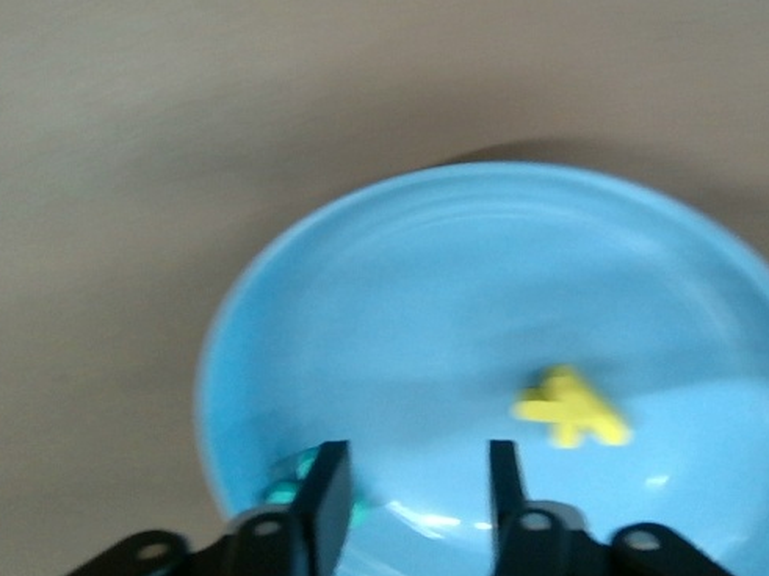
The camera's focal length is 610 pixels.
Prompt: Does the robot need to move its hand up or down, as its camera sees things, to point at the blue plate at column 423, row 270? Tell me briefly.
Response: Up, as the camera sees it.

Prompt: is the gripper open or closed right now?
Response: it's open

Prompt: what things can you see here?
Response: a blue plate, a yellow toy figure, a teal object, black gripper fingers

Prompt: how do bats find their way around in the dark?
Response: many bats make high-pitched calls and listen for the echoes.

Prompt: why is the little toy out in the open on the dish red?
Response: it's not red, it's yellow

